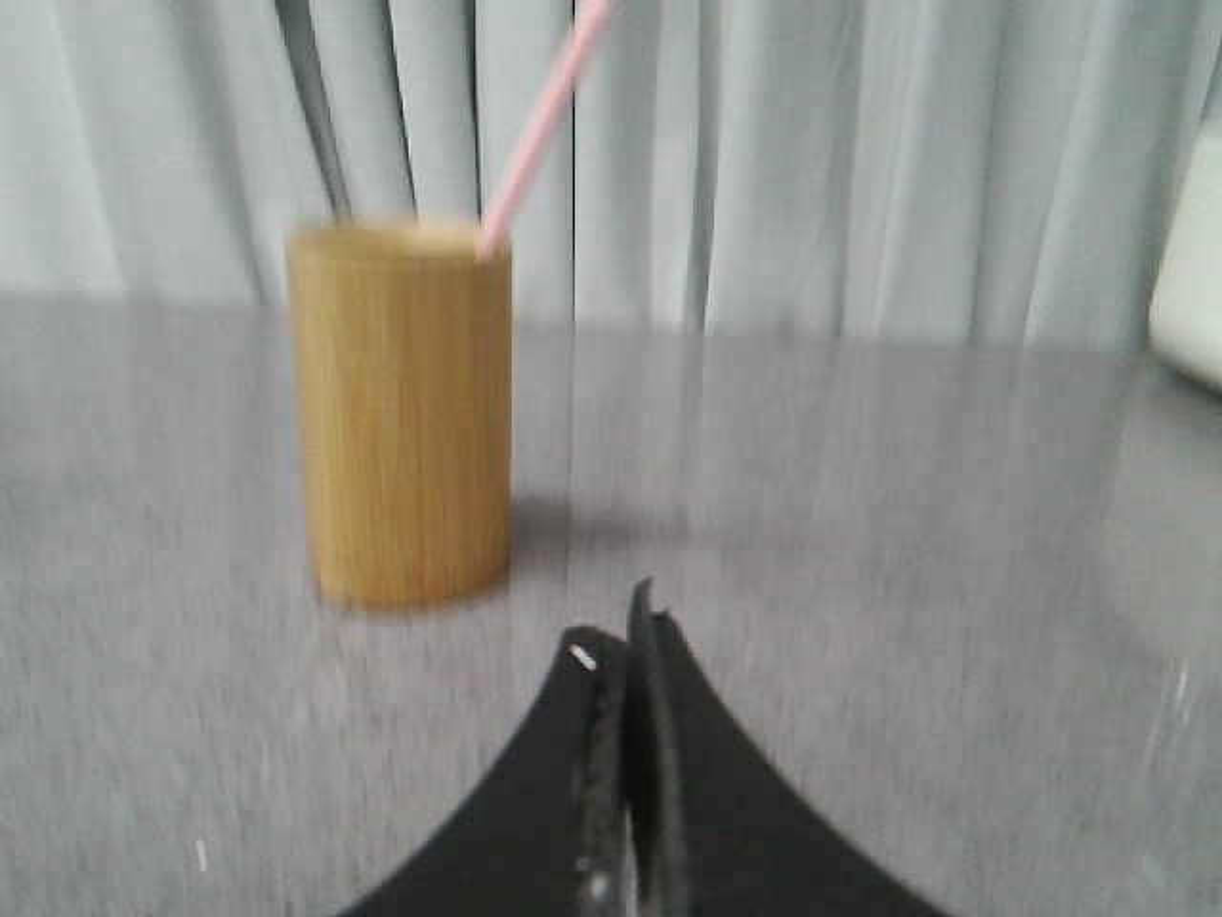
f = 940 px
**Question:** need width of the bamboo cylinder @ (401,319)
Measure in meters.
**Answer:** 0.076 meters.

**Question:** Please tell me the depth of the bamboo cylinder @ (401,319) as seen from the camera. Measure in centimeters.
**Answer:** 32.0 centimeters.

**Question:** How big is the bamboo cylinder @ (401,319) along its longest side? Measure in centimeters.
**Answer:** 15.1 centimeters.

